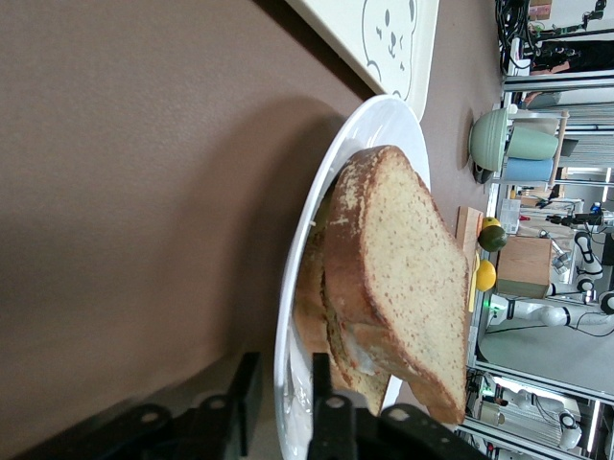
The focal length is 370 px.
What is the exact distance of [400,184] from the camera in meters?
0.190

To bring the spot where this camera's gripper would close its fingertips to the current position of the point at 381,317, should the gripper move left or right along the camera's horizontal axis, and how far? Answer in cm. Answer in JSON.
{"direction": "right", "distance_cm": 3.9}

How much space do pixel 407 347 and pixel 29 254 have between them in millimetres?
141

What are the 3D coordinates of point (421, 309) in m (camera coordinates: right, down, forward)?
(0.055, 0.037, 0.184)

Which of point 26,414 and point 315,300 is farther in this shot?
point 315,300

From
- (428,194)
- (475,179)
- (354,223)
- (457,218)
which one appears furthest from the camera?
(475,179)

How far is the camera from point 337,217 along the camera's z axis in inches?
6.20

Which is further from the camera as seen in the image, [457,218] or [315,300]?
[457,218]

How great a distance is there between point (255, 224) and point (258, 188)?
16 millimetres

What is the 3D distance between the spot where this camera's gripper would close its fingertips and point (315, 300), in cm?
3.5

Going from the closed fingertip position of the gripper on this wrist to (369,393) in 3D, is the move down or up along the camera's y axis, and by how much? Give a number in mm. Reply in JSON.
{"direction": "down", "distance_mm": 27}

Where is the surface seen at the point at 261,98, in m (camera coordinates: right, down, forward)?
(-0.020, -0.057, 0.154)

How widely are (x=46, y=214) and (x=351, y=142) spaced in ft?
0.436

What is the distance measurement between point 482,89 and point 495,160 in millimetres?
202

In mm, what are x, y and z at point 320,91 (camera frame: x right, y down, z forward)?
(6, -75, 195)

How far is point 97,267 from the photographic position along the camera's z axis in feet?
0.333

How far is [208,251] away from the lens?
138mm

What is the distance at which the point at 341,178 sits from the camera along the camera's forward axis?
6.79 inches

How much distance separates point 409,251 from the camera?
18.5 centimetres

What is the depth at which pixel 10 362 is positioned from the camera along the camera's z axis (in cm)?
8.6

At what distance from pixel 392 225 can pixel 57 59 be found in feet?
0.450

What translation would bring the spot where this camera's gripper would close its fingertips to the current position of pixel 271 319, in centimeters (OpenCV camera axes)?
(-0.8, -2.1, 1.6)

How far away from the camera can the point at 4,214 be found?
0.082 m

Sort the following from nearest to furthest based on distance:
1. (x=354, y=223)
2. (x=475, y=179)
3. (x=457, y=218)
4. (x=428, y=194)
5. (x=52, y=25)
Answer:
(x=52, y=25) → (x=354, y=223) → (x=428, y=194) → (x=457, y=218) → (x=475, y=179)

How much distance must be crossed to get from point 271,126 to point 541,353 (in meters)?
2.421

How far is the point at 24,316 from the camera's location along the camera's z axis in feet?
0.287

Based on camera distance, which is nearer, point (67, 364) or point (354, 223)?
point (67, 364)
